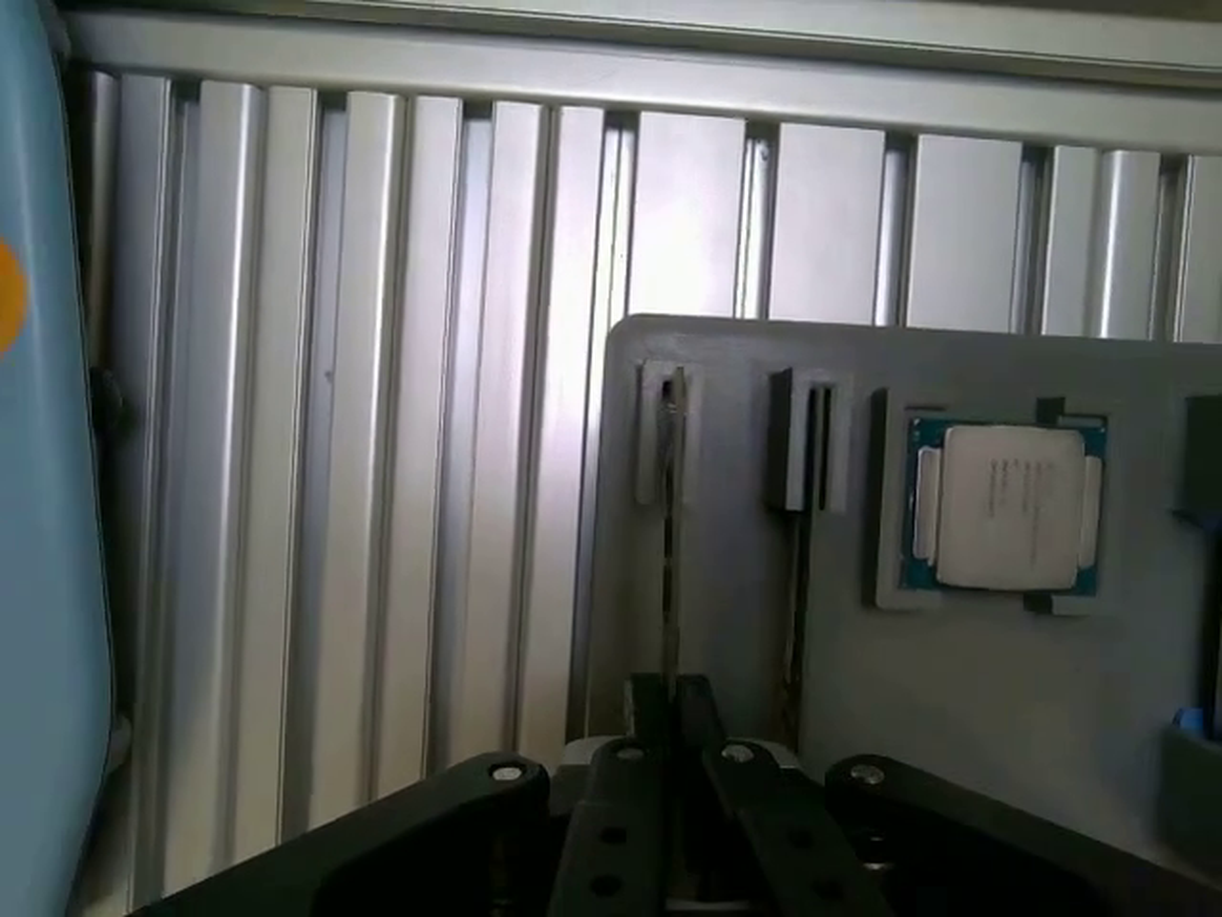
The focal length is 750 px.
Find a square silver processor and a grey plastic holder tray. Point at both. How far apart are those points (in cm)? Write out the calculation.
Square silver processor: pixel (1007, 495), depth ≈ 19.2 cm
Grey plastic holder tray: pixel (1037, 707), depth ≈ 20.8 cm
Gap across the image ≈ 6.2 cm
Depth gap = 20.8 - 19.2 = 1.6 cm
Total distance = √(gap across the image² + depth gap²) = √(6.2² + 1.6²) = 6.4 cm
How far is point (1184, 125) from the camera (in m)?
0.214
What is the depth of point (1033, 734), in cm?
20.8
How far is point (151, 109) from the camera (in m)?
0.205
